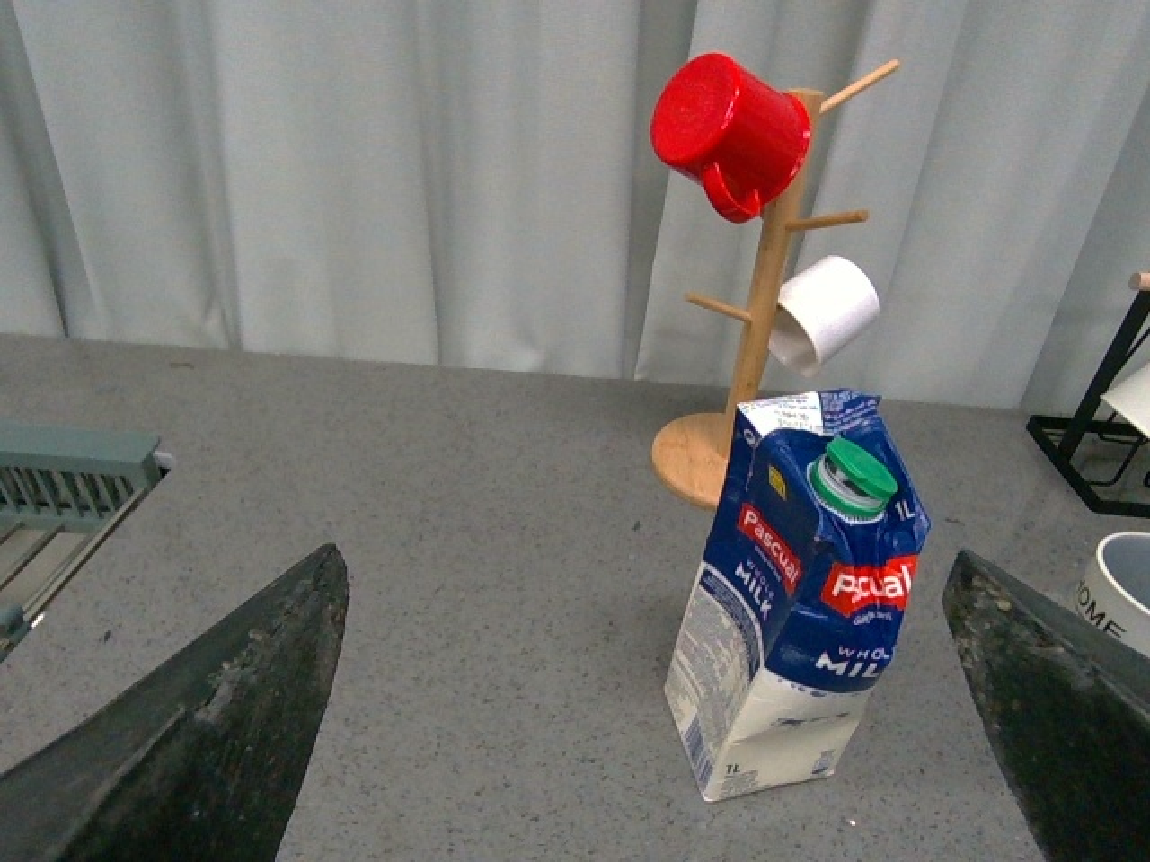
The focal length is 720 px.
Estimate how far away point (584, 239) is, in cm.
64.1
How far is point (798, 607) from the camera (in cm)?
27.8
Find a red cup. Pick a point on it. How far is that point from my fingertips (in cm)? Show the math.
Where the fingertips would meet: at (645, 572), depth ≈ 10.2 cm
Red cup: at (732, 133), depth ≈ 39.6 cm
Ahead = object depth − fingertip depth = 39.6 − 10.2 = 29.4 cm
Right of the fingertips ≈ 7.8 cm
Down from the fingertips ≈ -19.0 cm
Distance = √(ahead² + right² + down²) = √(29.4² + 7.8² + (-19.0)²) = 35.9 cm
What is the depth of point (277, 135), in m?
0.608
